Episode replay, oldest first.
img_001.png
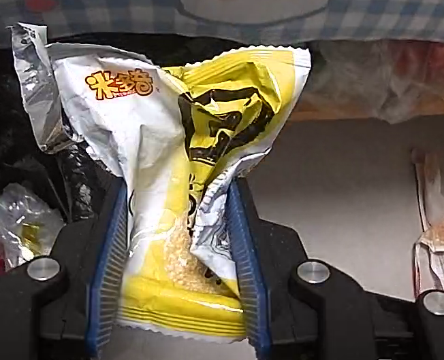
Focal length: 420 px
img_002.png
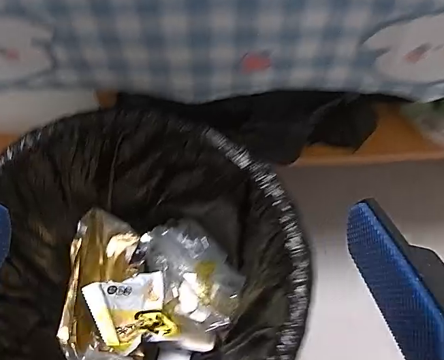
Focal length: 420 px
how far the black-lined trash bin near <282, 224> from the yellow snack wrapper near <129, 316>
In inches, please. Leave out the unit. 7.2
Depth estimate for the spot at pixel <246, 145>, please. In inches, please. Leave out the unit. 17.1
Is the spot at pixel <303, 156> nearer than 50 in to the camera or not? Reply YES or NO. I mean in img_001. YES
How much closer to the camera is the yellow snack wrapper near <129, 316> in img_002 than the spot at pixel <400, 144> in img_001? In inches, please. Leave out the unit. 8.5
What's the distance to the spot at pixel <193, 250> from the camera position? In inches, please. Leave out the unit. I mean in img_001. 4.4
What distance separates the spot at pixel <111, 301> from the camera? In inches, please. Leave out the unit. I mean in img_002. 14.8
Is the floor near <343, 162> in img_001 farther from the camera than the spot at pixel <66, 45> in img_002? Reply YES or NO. YES
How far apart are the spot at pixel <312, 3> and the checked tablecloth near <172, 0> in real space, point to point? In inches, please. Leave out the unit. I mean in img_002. 3.4
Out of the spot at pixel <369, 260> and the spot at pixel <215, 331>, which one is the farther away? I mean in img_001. spot at pixel <369, 260>
